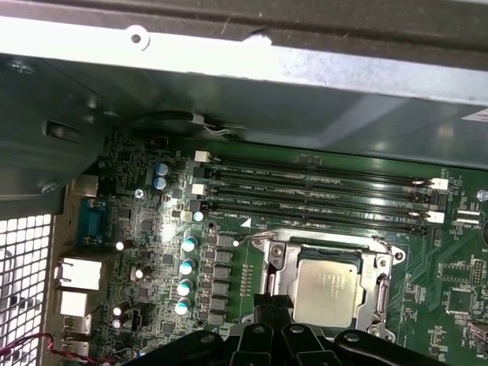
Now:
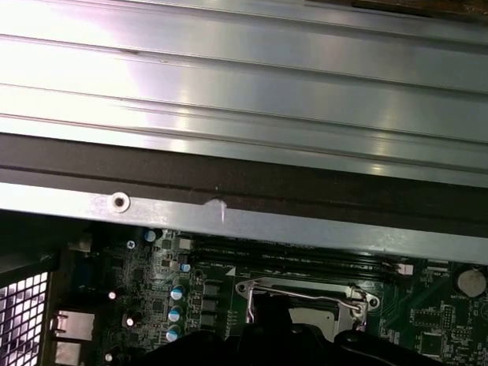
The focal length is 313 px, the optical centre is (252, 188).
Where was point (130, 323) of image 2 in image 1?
[139, 275]
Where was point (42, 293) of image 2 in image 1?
[46, 237]
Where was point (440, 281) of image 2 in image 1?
[470, 234]
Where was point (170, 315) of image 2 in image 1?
[182, 267]
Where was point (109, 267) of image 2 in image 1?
[116, 218]
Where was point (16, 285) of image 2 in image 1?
[16, 221]
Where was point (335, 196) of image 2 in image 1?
[410, 28]
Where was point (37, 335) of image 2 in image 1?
[41, 282]
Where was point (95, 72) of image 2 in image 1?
hidden
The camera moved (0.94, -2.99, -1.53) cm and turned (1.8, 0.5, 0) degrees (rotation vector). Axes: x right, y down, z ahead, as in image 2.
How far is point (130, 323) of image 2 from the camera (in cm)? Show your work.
Same point in image 1: (139, 275)
Lens distortion: small
Without the rotation = (139, 275) rotated by (-1.8, -0.5, 0) degrees = (135, 286)
Parallax in y = 286 − 323 = -37 px
Pixels from centre = 286 − 188 = 98 px
Depth = (focal length × move down − pixels from centre × move ahead) / parallax = (313 × (-2.99) − 98 × (-1.53)) / (-37) = (-935.87 − (-149.94)) / (-37) = -785.93 / (-37) = 21.2 cm
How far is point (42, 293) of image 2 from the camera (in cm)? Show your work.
Same point in image 1: (46, 237)
Lens distortion: small
Without the rotation = (46, 237) rotated by (-1.8, -0.5, 0) degrees = (41, 247)
Parallax in y = 247 − 293 = -46 px
Pixels from centre = 247 − 188 = 59 px
Depth = (focal length × move down − pixels from centre × move ahead) / parallax = (313 × (-2.99) − 59 × (-1.53)) / (-46) = (-935.87 − (-90.27)) / (-46) = -845.6 / (-46) = 18.4 cm
